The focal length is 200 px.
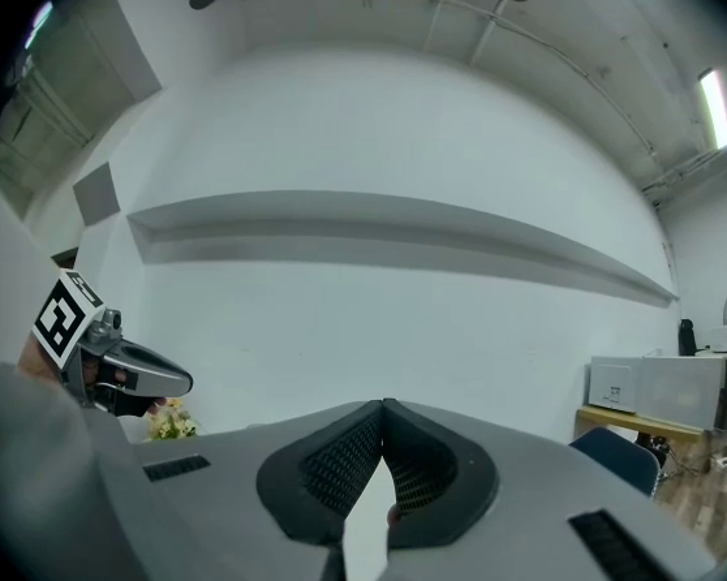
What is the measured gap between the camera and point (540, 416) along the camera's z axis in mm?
529

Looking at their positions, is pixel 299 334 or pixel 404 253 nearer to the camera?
pixel 299 334

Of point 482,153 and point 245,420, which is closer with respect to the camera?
point 245,420

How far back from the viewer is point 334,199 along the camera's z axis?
0.53 m

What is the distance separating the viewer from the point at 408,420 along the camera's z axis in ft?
0.24

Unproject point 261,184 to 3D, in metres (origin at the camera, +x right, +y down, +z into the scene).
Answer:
(-0.289, -0.299, 0.497)

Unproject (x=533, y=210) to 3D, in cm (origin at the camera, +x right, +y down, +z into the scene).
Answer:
(59.6, -30.0, 53.5)

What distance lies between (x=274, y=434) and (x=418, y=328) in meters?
0.57

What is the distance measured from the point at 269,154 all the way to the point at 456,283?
2.421 feet

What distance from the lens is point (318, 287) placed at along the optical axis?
1.972 ft

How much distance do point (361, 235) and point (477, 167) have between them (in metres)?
0.47

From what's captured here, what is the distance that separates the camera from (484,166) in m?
0.56

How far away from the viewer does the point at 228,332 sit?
0.56 metres

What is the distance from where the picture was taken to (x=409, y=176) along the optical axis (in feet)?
1.71

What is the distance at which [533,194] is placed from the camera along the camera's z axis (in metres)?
0.56

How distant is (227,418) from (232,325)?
307mm

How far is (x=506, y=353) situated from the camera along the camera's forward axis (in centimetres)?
58.2

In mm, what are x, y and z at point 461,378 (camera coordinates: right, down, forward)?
(319, 287, 559)

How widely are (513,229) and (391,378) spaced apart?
65.4 cm

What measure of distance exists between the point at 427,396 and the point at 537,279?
668 mm
